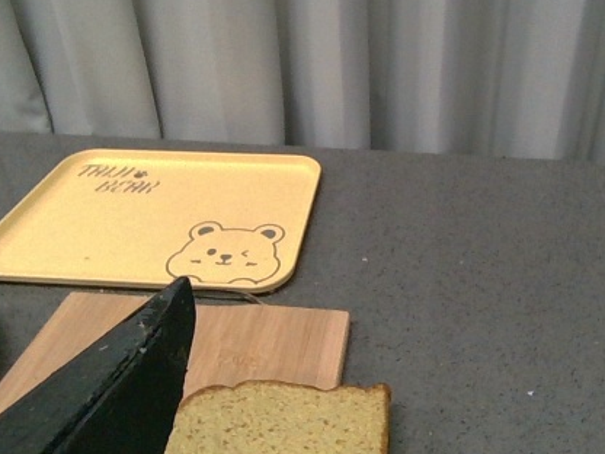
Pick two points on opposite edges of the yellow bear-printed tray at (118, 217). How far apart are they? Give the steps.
Actual size ≈ 31.1 cm
Opposite edges: (9, 213), (306, 224)
Apparent size = sqrt((306 - 9)^2 + (224 - 213)^2) = 297 px
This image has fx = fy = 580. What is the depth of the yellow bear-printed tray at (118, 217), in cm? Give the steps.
Depth = focal length * actual size / apparent size = 580 * 31.1 / 297 = 60.7 cm
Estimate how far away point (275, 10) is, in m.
0.682
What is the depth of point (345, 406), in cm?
37.6
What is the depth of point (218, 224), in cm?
59.7
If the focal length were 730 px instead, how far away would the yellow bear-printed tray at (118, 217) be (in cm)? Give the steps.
Depth = focal length * actual size / apparent size = 730 * 31.1 / 297 = 76.4 cm
